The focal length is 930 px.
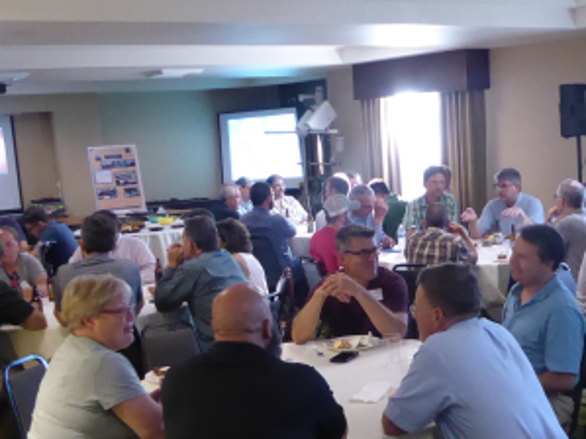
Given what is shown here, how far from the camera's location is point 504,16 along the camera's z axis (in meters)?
8.12

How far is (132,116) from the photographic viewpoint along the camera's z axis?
15.0 metres

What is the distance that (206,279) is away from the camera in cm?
504

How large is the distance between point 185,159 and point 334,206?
704cm

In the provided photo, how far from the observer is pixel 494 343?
9.17 feet

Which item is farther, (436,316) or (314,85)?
(314,85)

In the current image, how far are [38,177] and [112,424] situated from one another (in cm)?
1206

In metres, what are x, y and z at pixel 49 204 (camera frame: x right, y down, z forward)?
(-3.54, -0.18, 14.15)

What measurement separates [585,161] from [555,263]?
6.12 metres

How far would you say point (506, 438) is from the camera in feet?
8.79

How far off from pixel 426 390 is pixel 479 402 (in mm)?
162

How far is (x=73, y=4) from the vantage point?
6350 millimetres

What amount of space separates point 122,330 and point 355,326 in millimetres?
1544

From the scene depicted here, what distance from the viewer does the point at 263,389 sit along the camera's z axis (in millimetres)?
2496

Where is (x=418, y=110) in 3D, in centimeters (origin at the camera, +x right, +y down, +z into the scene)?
(158, -134, 1175)

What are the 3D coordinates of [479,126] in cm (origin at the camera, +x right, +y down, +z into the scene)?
(214, -106, 1068)

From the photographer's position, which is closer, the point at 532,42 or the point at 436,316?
the point at 436,316

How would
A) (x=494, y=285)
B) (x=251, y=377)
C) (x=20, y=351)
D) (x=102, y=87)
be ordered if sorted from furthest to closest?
(x=102, y=87) > (x=494, y=285) > (x=20, y=351) > (x=251, y=377)

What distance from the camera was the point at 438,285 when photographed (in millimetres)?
2868

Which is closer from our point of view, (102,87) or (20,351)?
(20,351)

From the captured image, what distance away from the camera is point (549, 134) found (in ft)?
32.4

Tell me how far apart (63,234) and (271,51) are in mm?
4554

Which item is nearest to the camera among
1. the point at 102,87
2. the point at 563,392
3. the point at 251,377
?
the point at 251,377
